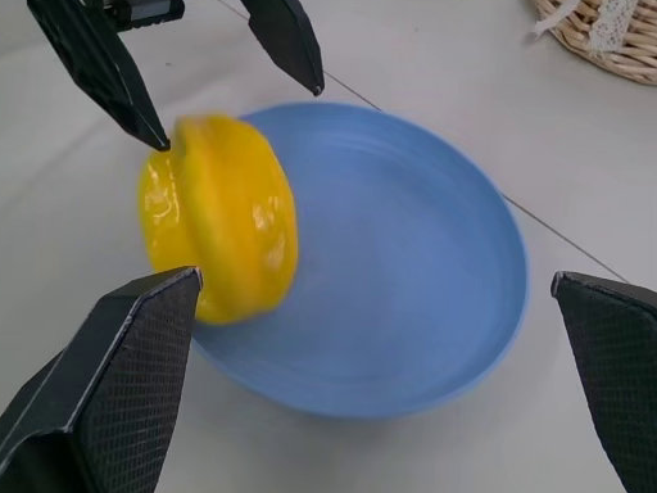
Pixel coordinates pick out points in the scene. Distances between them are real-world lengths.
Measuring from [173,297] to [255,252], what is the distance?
10.6cm

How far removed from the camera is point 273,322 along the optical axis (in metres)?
0.235

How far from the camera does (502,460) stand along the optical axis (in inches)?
8.79

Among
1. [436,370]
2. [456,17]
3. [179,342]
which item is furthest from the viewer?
[456,17]

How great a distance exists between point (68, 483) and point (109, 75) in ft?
0.497

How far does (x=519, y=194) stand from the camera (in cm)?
33.1

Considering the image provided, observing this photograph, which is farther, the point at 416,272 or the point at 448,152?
the point at 448,152

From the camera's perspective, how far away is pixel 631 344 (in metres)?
0.079

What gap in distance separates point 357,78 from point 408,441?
0.843ft

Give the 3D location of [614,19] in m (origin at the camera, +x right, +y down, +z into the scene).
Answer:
(0.221, -0.175, 0.404)

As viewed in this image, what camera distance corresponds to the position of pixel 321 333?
0.237 metres

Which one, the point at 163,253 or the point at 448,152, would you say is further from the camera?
the point at 448,152

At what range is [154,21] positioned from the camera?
0.224 m

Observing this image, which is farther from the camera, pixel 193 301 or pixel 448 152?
pixel 448 152

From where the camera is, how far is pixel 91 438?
5.8 cm

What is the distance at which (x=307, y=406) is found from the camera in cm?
20.1

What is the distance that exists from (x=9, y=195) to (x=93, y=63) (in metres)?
0.131

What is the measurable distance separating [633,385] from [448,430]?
0.162m

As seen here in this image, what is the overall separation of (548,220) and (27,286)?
0.296 m

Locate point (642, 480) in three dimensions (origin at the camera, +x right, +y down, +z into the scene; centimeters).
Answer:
(4.6, 3.5, 7.6)

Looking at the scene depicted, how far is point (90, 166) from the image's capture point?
0.934 ft

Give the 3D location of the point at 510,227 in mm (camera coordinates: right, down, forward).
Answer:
(99, -10, 281)

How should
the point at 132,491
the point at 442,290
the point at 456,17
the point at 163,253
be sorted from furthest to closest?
the point at 456,17, the point at 442,290, the point at 163,253, the point at 132,491
